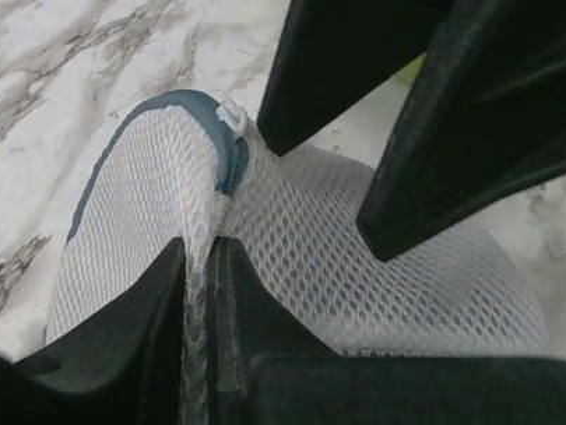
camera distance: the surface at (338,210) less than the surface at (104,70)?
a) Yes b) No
a
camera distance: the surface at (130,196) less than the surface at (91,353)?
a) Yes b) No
b
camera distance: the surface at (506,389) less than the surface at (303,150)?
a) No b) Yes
b
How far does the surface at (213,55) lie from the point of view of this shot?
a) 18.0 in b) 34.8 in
a
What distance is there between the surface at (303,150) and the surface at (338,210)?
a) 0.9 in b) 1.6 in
a
